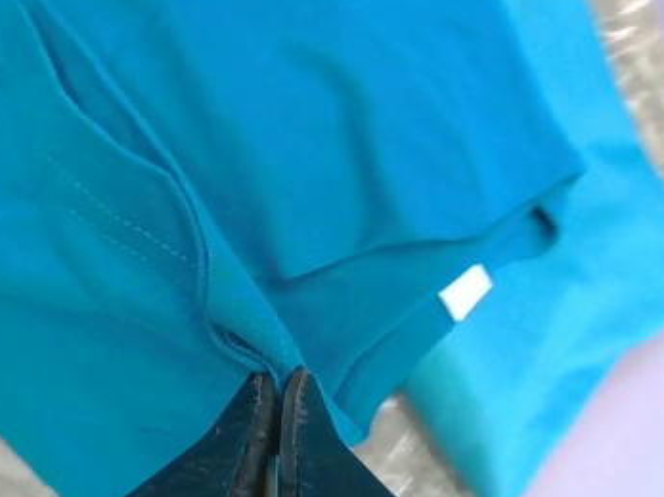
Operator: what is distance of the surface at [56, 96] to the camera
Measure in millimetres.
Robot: Somewhere near 234 mm.
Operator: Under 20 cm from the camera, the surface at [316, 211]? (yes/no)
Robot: No.
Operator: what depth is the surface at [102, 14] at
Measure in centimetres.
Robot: It's 26.2 cm away.
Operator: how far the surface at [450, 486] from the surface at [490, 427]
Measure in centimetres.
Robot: The distance is about 5.3 cm.
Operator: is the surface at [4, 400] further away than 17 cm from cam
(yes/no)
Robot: Yes.
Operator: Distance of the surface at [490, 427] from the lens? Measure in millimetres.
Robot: The surface at [490, 427] sits about 359 mm away.
